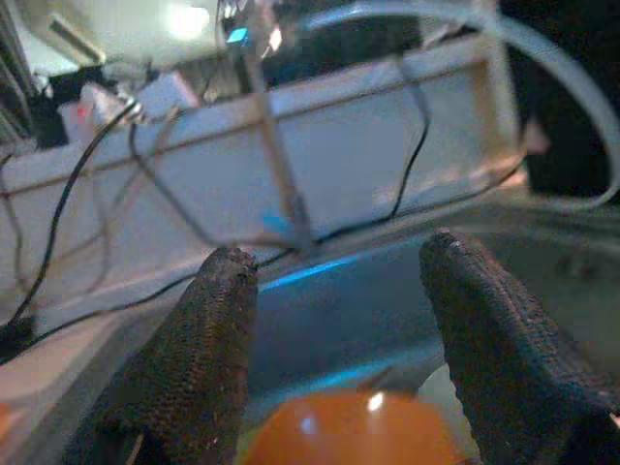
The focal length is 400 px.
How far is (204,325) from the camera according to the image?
0.230ft

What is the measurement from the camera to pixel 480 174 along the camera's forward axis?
0.630 m

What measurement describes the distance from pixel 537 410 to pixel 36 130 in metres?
0.676

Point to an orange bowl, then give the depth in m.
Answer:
(354, 430), 0.378 m

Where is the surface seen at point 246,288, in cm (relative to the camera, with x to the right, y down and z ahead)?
(-1.6, 1.2, 9.1)

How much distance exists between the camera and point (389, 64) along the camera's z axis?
1.842ft

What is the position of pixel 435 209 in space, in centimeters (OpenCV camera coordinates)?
(18.7, -3.8, 60.4)

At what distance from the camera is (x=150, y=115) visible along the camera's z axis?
0.506 meters

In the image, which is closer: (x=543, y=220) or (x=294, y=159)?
(x=543, y=220)

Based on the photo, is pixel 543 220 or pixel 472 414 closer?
pixel 472 414

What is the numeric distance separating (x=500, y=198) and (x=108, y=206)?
54.5cm

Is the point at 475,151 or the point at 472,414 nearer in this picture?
the point at 472,414

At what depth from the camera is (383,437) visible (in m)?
0.365

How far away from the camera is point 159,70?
0.517 metres

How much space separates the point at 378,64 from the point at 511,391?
1.862 feet

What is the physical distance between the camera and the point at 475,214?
53.5 cm

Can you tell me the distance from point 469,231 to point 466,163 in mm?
178

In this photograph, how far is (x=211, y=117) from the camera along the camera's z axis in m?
0.529
